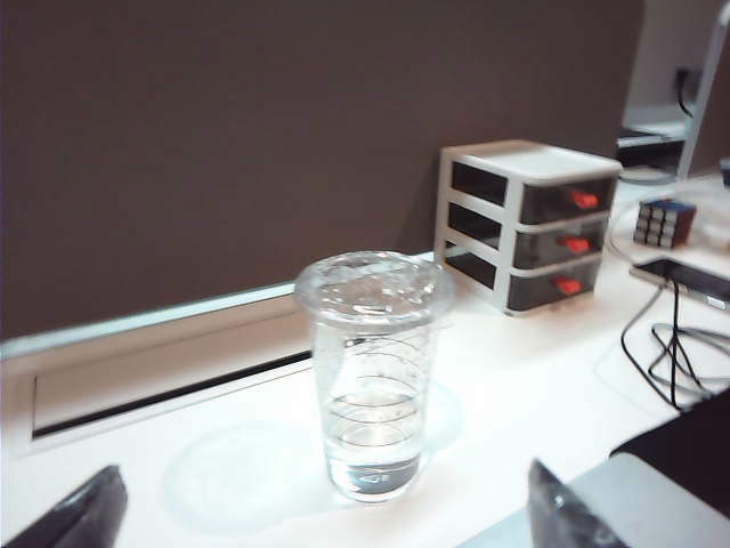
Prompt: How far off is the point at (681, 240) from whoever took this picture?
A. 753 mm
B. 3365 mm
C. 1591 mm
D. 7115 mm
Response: A

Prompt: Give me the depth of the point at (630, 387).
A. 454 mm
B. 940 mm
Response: A

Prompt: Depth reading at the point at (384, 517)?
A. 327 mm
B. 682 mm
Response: A

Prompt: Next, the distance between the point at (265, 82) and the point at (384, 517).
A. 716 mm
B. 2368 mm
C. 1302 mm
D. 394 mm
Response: D

